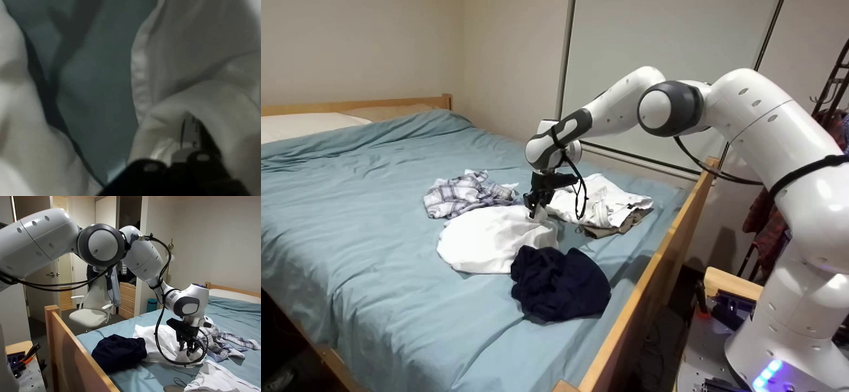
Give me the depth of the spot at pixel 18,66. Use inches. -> 7 inches
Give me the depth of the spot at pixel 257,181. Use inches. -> 6 inches
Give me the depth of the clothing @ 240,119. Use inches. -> 6 inches
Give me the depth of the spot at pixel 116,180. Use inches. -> 5 inches
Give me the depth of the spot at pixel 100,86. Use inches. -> 8 inches
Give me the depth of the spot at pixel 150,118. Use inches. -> 7 inches
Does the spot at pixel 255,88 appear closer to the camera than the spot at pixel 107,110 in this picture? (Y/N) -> Y
